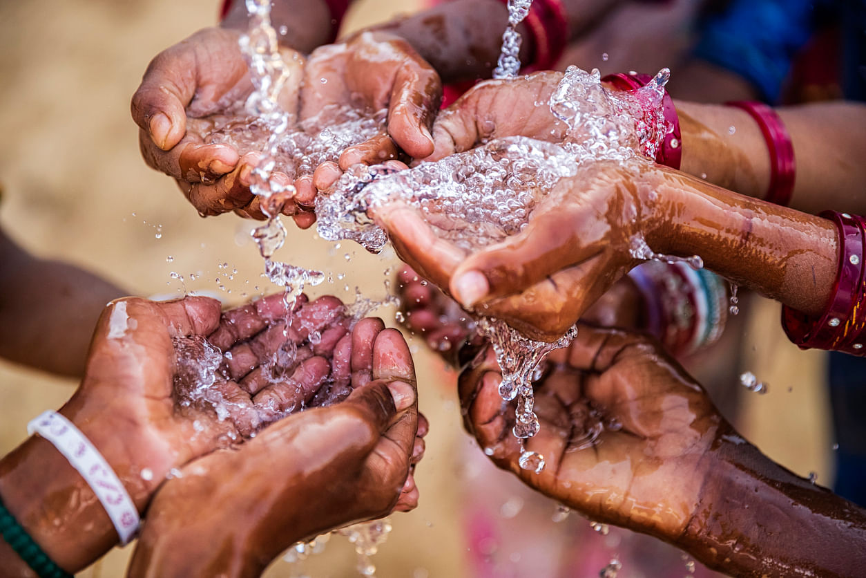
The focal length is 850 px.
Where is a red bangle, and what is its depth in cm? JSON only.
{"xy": [776, 151], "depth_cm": 41.6}
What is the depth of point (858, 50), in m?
0.52
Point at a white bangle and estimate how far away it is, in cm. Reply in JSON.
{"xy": [89, 471], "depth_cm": 30.2}
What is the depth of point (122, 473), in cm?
30.3
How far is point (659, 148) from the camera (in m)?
0.38
